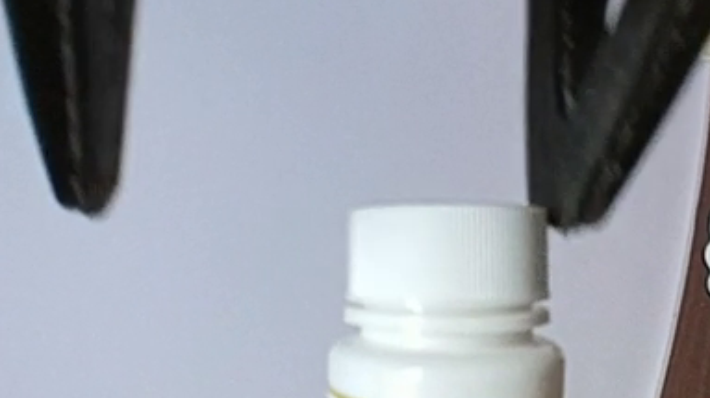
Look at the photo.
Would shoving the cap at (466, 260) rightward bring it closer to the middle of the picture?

No

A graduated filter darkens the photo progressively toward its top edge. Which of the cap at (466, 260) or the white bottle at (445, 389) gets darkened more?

The cap

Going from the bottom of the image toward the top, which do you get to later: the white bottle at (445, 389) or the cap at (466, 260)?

The cap

